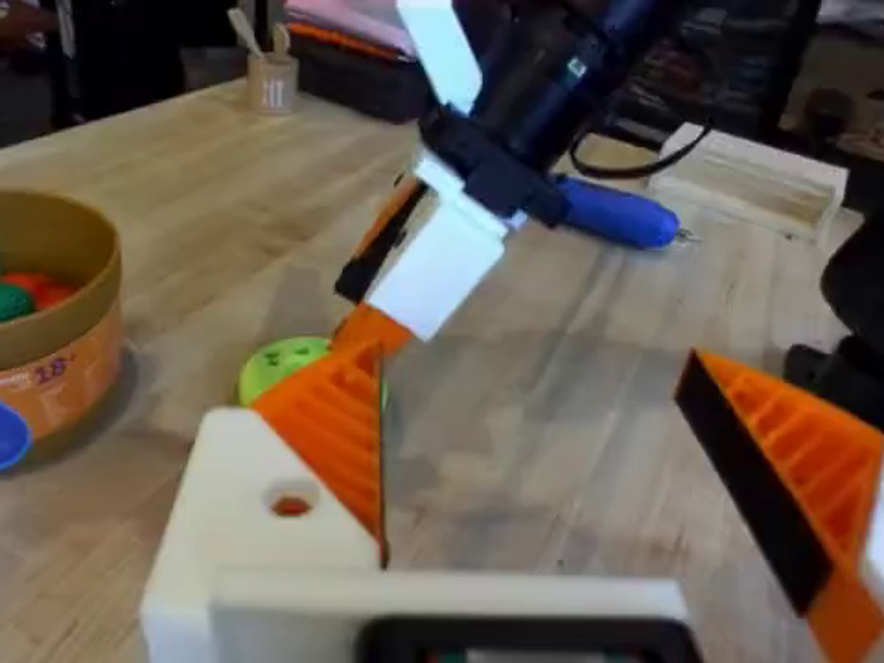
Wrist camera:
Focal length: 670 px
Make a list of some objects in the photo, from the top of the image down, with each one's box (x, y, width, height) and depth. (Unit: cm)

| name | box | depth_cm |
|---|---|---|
| wooden utensil | [273, 24, 18, 31] | 81.0 |
| black storage box | [291, 35, 142, 88] | 82.9 |
| small wooden cup | [249, 53, 49, 61] | 79.6 |
| blue cylindrical object | [556, 177, 124, 72] | 63.6 |
| green toy vegetable | [238, 337, 151, 72] | 41.1 |

